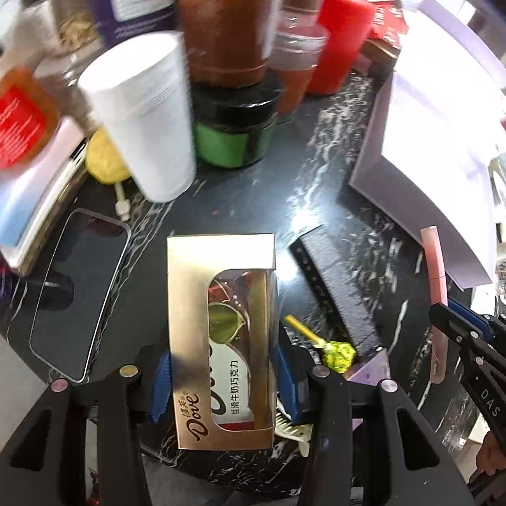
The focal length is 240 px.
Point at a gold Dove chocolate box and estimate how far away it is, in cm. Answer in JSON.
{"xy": [222, 289], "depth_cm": 9.2}
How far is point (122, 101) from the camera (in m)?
0.08
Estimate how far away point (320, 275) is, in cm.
17.2
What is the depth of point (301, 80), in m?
0.16
